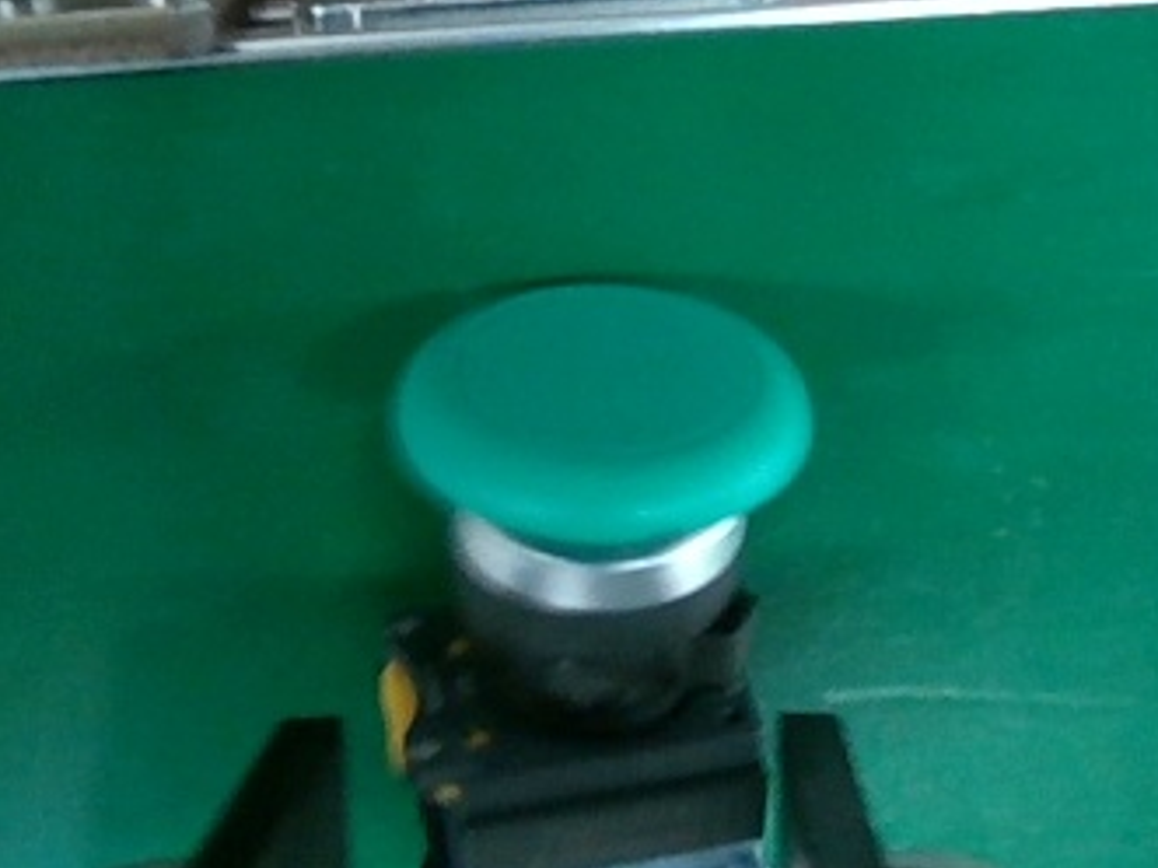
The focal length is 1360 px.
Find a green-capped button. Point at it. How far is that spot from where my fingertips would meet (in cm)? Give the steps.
Where the fingertips would meet: pixel (563, 787), depth ≈ 16.4 cm
Green-capped button: pixel (592, 414), depth ≈ 13.4 cm
Ahead = object depth − fingertip depth = 13.4 − 16.4 = -3.0 cm
Right of the fingertips ≈ 0.5 cm
Down from the fingertips ≈ -4.8 cm
Distance = √(ahead² + right² + down²) = √((-3.0)² + 0.5² + (-4.8)²) = 5.7 cm
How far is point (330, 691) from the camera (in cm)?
16.4
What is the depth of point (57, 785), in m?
0.167
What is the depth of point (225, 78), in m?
0.131
